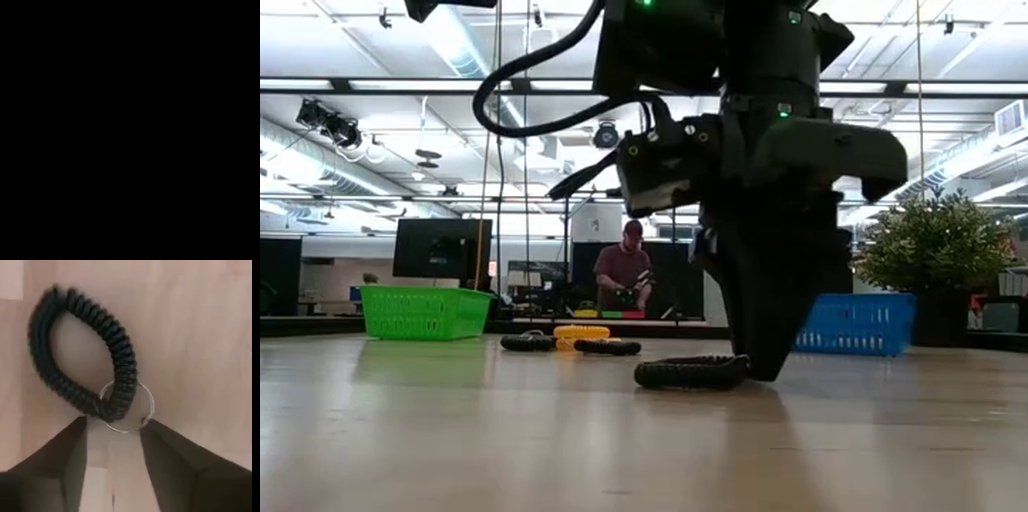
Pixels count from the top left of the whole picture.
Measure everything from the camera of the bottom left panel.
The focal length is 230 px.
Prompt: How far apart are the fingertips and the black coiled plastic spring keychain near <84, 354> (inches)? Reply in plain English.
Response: Distance from the fingertips to the black coiled plastic spring keychain near <84, 354>: 1.5 inches.

